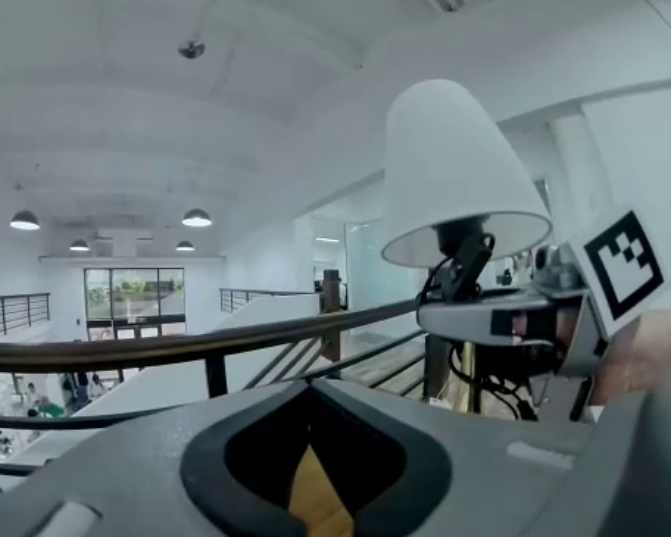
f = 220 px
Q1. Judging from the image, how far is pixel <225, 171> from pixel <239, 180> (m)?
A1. 0.440 metres

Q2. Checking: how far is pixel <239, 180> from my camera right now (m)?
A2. 4.663 metres

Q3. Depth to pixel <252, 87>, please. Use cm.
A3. 241.8 centimetres

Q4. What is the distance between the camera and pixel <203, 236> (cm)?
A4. 585.3 centimetres

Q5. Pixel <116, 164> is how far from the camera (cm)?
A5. 288.5 centimetres

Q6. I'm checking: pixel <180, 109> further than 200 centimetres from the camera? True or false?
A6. True

